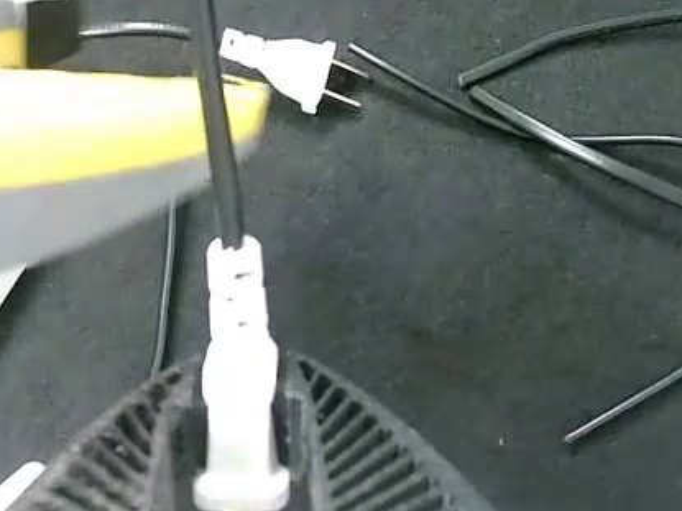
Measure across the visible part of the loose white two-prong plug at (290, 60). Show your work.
Actual size: about 2.0 cm
Edge pixels: (286, 98), (294, 38)
Apparent size = sqrt((294 - 286)^2 + (98 - 38)^2) = 61 px
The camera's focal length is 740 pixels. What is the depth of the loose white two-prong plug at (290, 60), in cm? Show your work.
Depth = focal length * actual size / apparent size = 740 * 2.0 / 61 = 24.3 cm
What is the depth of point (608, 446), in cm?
21.3
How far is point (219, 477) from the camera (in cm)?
12.2
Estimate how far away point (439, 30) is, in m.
0.268
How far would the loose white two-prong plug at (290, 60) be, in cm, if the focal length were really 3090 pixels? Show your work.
Depth = focal length * actual size / apparent size = 3090 * 2.0 / 61 = 101.3 cm
